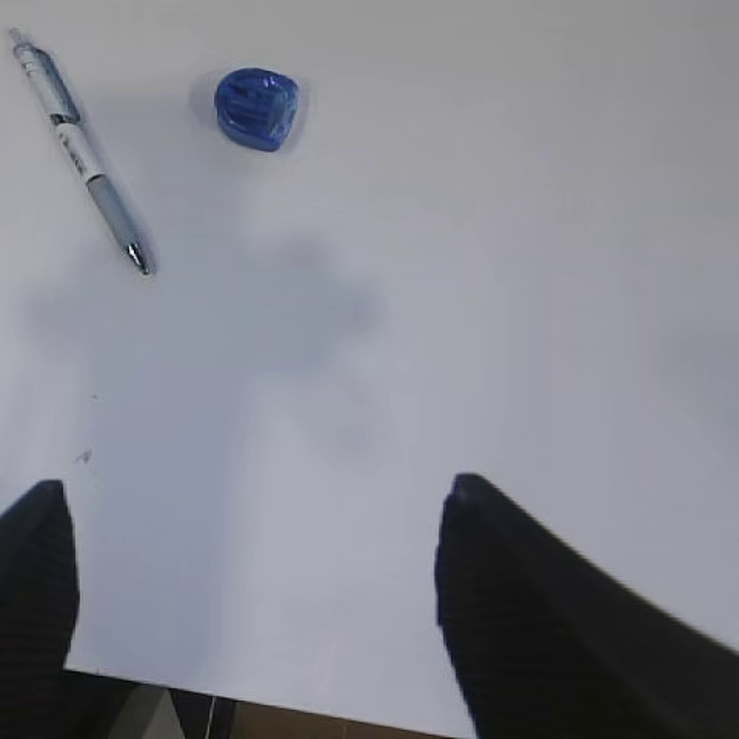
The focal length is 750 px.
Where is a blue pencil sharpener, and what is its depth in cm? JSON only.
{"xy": [253, 99], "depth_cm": 38.3}
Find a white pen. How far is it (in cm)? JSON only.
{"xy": [37, 65], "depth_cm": 39.3}
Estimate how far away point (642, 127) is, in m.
0.39
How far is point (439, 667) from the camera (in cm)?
35.3
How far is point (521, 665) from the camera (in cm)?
8.9
